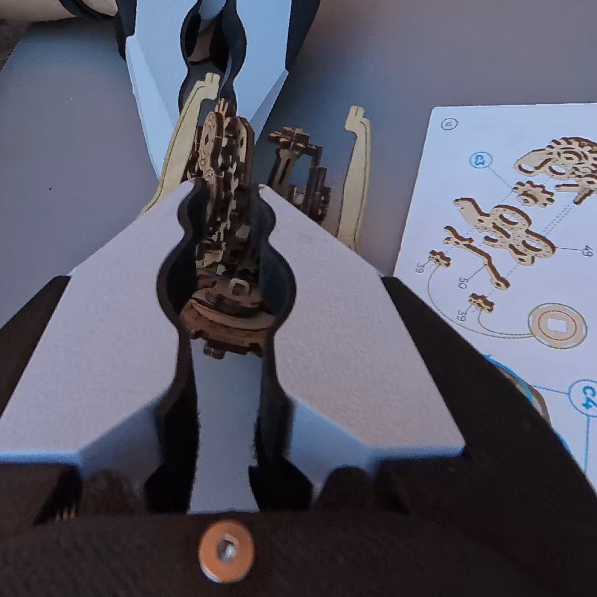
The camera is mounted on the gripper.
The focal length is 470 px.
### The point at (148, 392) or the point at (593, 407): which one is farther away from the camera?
I think the point at (593, 407).

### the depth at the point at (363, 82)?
The depth is 0.227 m.

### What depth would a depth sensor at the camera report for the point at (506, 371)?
I'd estimate 0.166 m.

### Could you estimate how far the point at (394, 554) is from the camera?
Looks like 0.057 m.

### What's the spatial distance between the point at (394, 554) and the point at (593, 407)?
Around 0.124 m, point to point.

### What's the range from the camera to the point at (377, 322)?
Around 0.088 m.

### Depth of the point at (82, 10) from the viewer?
About 0.270 m from the camera.

